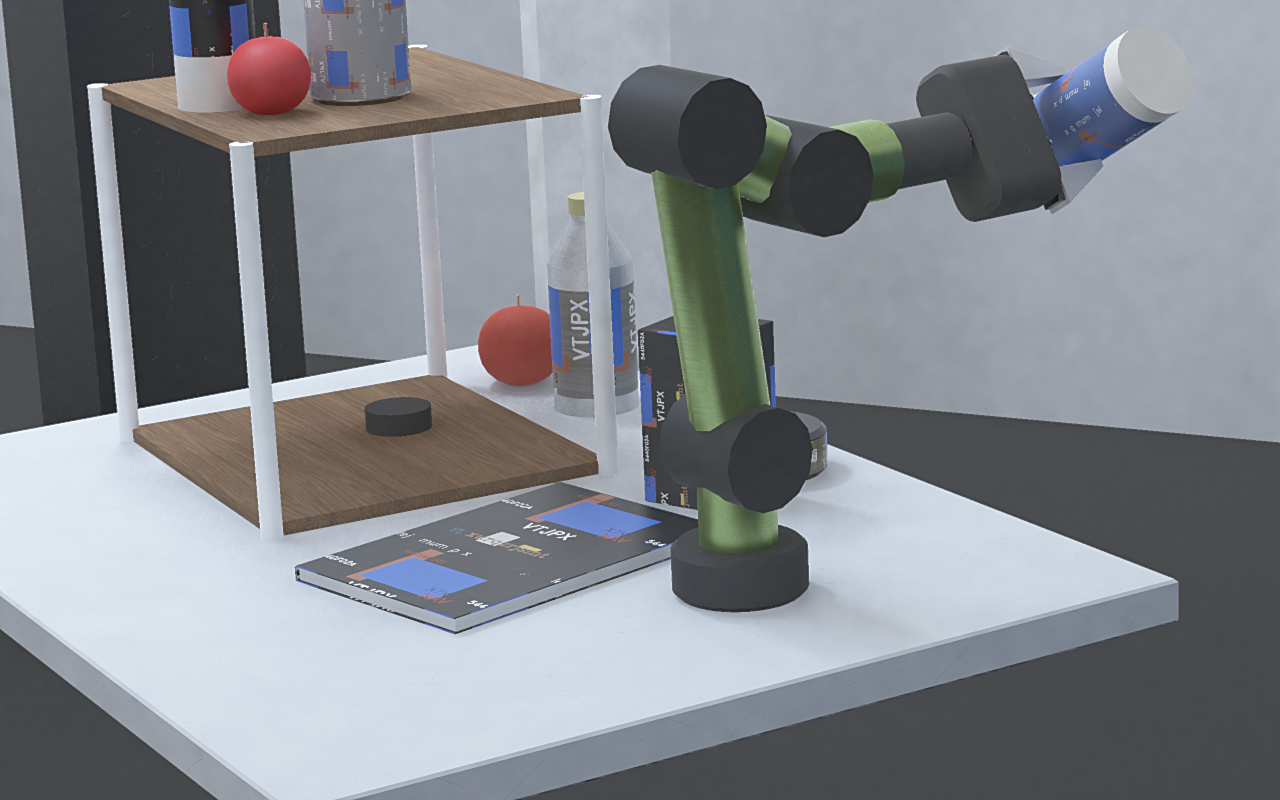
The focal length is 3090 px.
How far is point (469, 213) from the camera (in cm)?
558.2
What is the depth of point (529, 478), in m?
2.275
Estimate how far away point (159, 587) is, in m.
2.092
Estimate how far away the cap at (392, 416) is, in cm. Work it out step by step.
Real size ~ 5.1 cm
Opposite edges: (365, 419), (431, 414)
Apparent size = sqrt((431 - 365)**2 + (419 - 414)**2) = 66 px
Depth = focal length * real size / apparent size = 3090 * 5.1 / 66 = 238.8 cm
